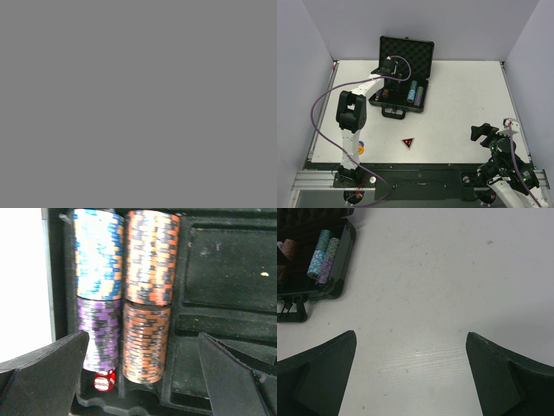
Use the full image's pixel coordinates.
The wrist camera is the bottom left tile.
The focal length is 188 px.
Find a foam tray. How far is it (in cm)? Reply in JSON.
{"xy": [242, 268], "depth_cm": 16.0}
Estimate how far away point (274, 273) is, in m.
0.156
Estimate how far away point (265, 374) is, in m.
0.066
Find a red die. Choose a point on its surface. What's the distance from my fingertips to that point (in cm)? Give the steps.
Where the fingertips would meet: pixel (141, 335), depth ~ 14.9 cm
Red die: pixel (104, 380), depth ~ 20.0 cm
Forward = object depth - fingertip depth = 20.0 - 14.9 = 5.1 cm
Right of the fingertips ~ -4.2 cm
Down from the fingertips ~ 5.4 cm
Distance = sqrt(forward**2 + right**2 + down**2) = sqrt(5.1**2 + (-4.2)**2 + 5.4**2) = 8.5 cm
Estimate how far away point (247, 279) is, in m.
0.162
